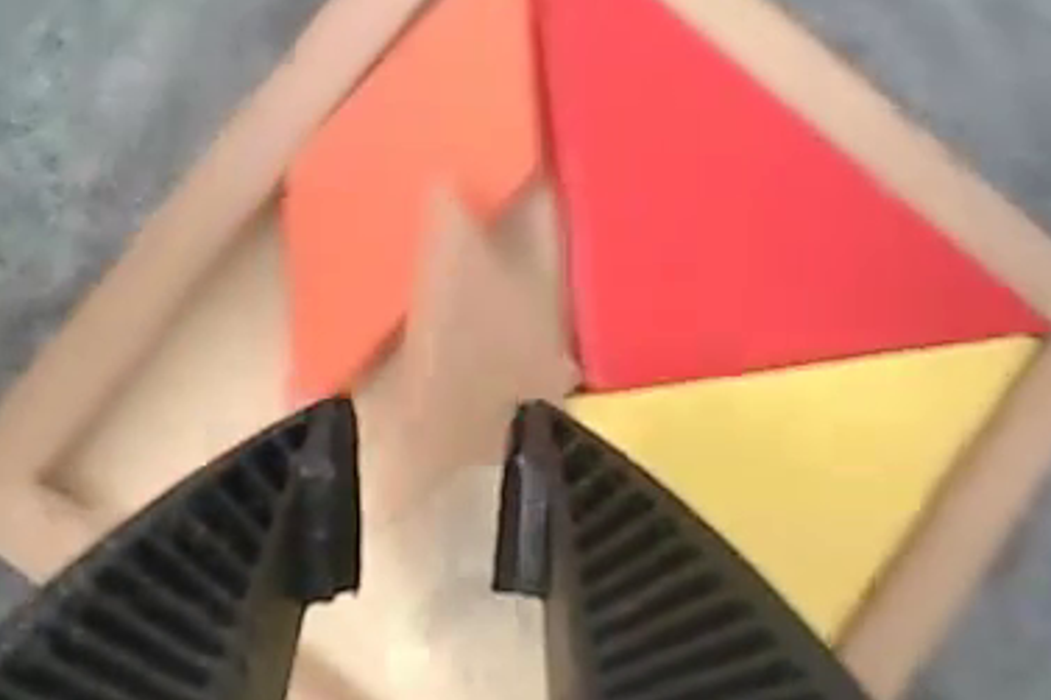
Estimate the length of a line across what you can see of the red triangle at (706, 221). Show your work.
Actual span ~ 4.8 cm
Endpoints: (584, 370), (795, 115)
Span in the image = sqrt((795 - 584)**2 + (370 - 115)**2) = 331 px
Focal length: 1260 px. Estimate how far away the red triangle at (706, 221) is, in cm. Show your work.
Distance = focal length * actual span / span in the image = 1260 * 4.8 / 331 = 18.3 cm
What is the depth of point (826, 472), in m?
0.177
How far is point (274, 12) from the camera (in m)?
0.182
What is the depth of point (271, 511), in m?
0.112
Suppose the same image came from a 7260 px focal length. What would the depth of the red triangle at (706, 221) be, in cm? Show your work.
Distance = focal length * actual span / span in the image = 7260 * 4.8 / 331 = 105.3 cm
